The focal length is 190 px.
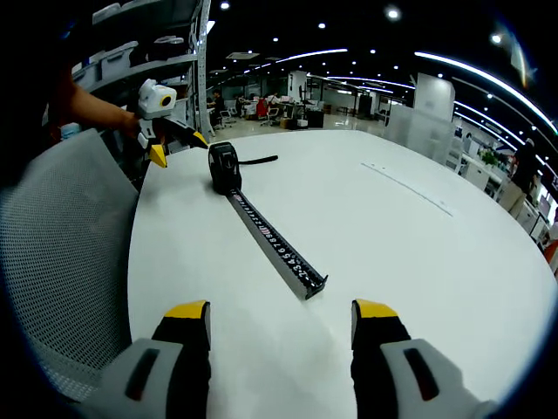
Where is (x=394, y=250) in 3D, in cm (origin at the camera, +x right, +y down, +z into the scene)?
(15.8, 4.9, 22.4)

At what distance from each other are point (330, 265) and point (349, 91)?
7008mm

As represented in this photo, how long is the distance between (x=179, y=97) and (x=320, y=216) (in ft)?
4.420

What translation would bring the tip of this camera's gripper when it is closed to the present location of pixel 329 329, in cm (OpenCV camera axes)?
(3.9, 4.3, 1.8)

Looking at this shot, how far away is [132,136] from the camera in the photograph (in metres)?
0.278

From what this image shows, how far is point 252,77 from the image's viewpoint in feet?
16.388

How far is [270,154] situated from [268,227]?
0.330 metres

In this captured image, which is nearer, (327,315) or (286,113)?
(327,315)

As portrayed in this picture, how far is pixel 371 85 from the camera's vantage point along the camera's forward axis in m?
4.784

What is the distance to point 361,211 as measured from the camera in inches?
11.64

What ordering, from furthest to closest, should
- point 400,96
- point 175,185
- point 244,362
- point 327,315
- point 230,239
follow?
point 400,96 → point 175,185 → point 230,239 → point 327,315 → point 244,362

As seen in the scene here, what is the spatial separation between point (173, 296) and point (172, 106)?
0.363 m

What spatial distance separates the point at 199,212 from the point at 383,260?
284 millimetres

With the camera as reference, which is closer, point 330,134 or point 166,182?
point 166,182

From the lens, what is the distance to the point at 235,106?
5123 millimetres

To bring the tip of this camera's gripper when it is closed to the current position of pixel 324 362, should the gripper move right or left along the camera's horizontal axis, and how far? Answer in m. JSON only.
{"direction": "right", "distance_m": 0.032}

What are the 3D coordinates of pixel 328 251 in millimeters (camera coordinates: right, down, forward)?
(57, 45, 223)

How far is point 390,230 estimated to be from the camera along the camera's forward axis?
25.7 centimetres

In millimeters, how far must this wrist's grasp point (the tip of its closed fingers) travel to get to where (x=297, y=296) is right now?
53

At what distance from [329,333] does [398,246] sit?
6.57 inches

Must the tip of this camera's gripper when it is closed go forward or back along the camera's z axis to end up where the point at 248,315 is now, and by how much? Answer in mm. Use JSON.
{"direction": "forward", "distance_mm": 29}

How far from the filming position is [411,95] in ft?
13.074

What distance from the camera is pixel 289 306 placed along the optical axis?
0.164 m

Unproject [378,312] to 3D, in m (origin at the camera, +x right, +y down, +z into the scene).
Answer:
(0.053, 0.053, 0.081)

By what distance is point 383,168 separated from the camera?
0.478 metres

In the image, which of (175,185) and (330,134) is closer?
(175,185)

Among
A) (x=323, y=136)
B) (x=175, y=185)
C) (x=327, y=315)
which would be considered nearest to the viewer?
(x=327, y=315)
